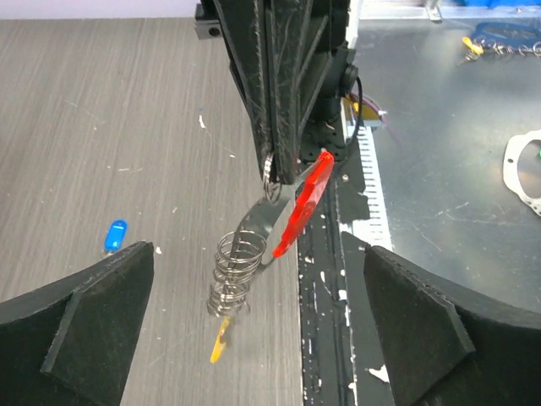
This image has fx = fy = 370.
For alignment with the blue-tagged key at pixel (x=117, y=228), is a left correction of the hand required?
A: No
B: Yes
B
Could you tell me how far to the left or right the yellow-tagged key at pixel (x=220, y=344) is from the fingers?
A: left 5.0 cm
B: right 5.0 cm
A
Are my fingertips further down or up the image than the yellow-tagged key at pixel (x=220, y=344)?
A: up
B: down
A
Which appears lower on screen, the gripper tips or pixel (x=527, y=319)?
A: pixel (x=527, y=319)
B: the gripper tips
A
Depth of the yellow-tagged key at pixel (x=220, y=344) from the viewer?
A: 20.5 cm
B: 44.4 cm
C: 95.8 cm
B
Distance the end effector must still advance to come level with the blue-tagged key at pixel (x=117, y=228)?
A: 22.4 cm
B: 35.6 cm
A
